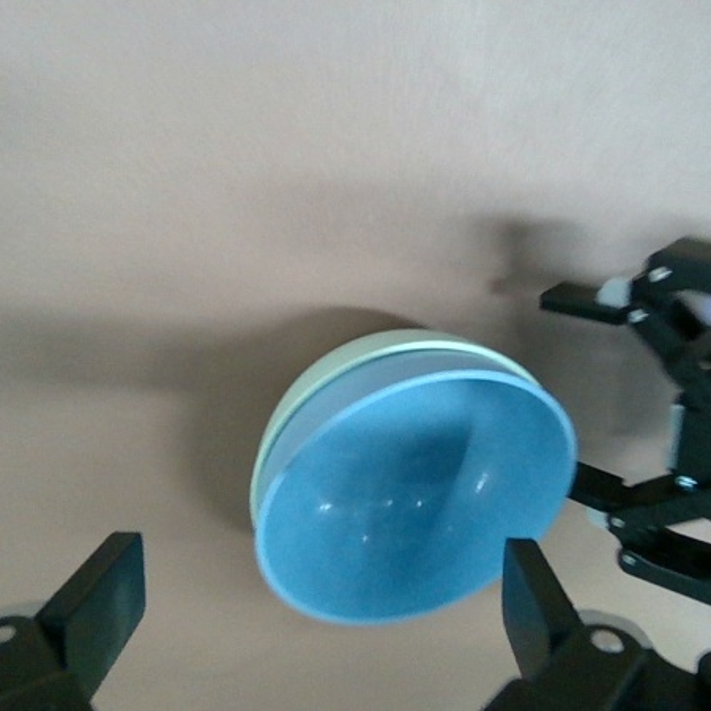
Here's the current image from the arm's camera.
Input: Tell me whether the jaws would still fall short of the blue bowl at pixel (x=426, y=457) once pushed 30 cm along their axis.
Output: nope
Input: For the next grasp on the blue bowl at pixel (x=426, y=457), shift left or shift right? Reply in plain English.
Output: The side of the gripper that the blue bowl at pixel (x=426, y=457) is on is the right.
